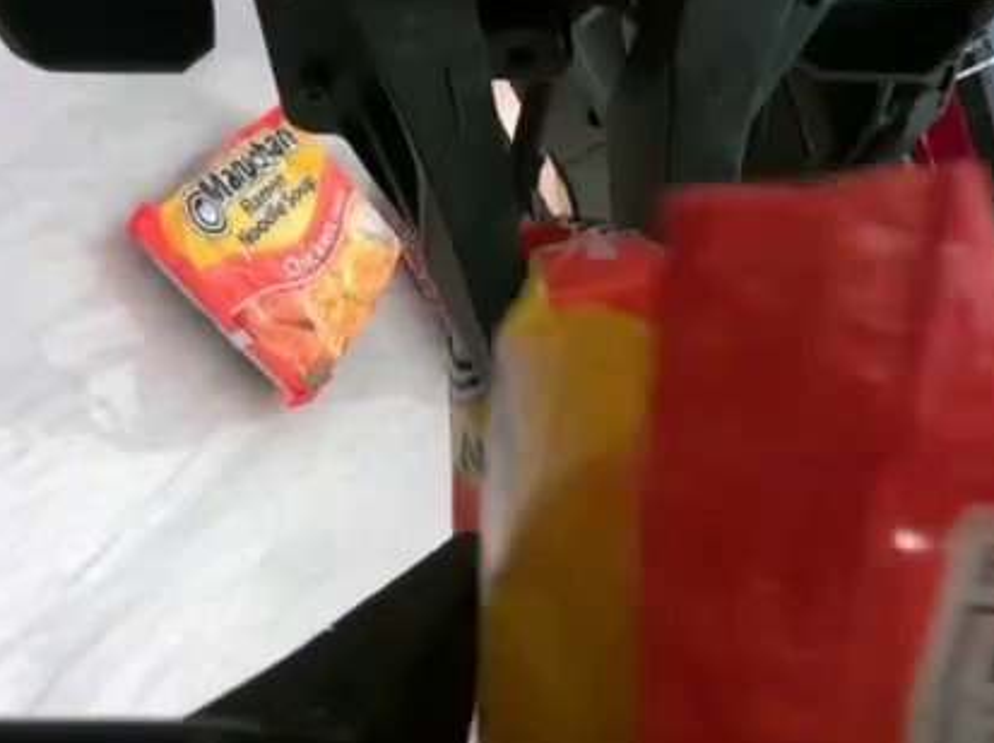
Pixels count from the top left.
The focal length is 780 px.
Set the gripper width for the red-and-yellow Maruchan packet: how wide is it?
about 10.4 centimetres
